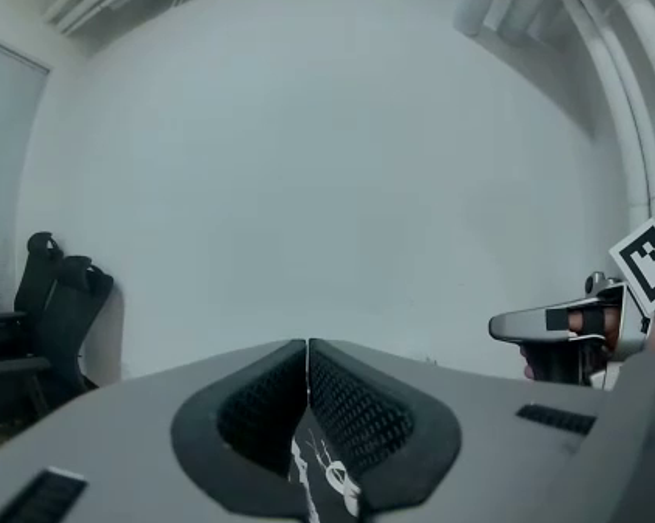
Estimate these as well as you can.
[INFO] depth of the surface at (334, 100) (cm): 78.0
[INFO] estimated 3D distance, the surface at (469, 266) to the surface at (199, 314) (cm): 106.7
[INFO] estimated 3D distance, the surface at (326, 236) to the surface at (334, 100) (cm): 53.8
